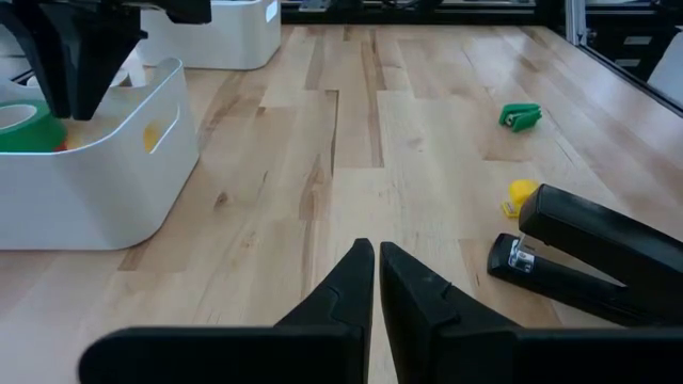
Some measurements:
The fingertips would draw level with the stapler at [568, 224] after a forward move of 6.4 centimeters.
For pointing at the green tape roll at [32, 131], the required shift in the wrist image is up.
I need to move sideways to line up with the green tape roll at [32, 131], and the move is 23.9 centimeters to the left.
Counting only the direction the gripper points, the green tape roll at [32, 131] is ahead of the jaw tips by 15.4 centimeters.
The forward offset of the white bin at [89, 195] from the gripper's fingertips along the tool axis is 8.1 centimeters.
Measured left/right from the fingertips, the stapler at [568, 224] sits 10.4 centimeters to the right.
